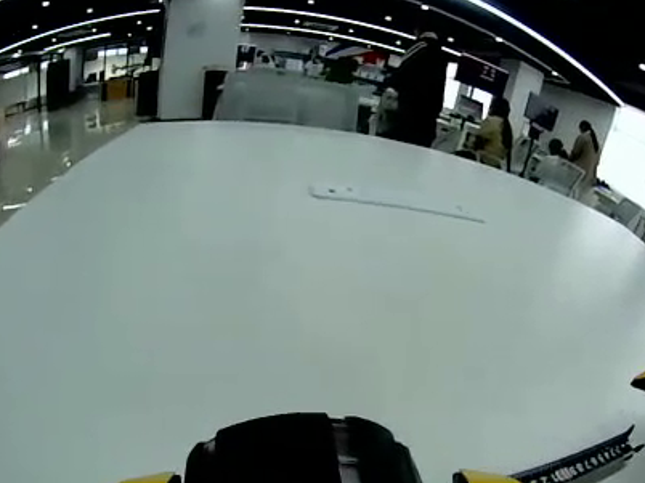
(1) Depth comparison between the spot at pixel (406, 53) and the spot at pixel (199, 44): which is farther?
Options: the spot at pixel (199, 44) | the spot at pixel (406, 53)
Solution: the spot at pixel (199, 44)
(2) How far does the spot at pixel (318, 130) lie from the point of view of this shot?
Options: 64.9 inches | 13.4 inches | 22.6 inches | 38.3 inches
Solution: 38.3 inches
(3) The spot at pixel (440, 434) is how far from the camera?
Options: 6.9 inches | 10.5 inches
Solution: 6.9 inches
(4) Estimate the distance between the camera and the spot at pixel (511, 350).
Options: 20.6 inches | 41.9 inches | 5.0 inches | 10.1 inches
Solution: 10.1 inches
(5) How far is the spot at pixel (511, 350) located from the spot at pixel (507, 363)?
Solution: 0.8 inches
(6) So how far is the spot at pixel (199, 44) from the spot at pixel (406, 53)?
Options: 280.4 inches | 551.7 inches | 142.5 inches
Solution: 142.5 inches
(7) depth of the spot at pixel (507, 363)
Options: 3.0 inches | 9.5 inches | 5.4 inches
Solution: 9.5 inches
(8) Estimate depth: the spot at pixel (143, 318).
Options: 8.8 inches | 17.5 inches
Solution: 8.8 inches
